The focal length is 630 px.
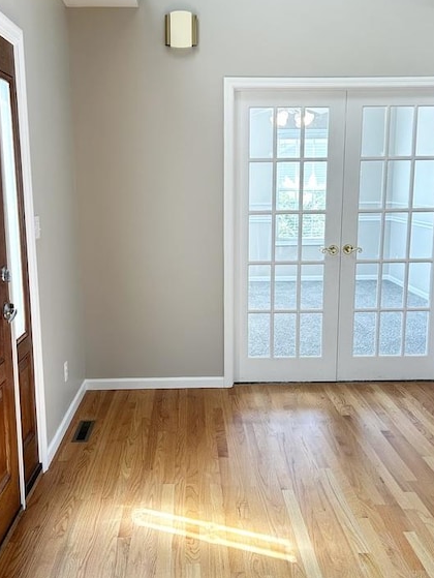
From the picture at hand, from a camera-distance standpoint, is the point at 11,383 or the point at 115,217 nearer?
the point at 11,383

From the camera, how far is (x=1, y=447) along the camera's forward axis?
103 inches

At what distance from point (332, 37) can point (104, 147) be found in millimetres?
1683

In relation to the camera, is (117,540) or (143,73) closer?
(117,540)

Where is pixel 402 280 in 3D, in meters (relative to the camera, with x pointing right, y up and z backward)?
(1.36, 0.06, -4.67)

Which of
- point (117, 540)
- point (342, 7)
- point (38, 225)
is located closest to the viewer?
point (117, 540)

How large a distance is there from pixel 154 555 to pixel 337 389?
7.84 feet

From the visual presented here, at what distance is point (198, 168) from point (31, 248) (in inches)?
62.2

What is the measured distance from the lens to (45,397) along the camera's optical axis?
11.2 ft

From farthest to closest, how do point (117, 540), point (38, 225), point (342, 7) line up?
1. point (342, 7)
2. point (38, 225)
3. point (117, 540)

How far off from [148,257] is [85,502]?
1.93m

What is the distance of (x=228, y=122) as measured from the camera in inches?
170

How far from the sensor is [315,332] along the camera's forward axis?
4.70 metres

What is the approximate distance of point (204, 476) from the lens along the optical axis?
326 centimetres

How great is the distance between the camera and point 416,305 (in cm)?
470

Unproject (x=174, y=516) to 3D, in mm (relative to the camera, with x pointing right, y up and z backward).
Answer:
(-198, -1048, -2859)

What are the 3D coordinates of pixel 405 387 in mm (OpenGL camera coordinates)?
(1390, -727, -4659)

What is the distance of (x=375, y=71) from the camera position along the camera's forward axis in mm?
4327

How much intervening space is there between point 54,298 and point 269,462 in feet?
5.10

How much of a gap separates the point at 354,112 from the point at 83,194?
1970 mm

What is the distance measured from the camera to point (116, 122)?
4.30 m

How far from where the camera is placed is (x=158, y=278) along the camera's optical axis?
4.49 metres

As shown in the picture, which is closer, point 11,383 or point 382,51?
point 11,383
